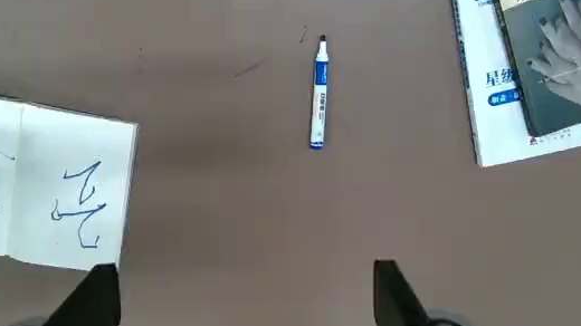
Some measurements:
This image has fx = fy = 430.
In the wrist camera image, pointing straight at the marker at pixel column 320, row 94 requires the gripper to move up.
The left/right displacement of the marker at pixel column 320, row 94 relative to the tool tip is 6 centimetres right.
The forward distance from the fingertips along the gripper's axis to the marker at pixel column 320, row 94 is 36 centimetres.
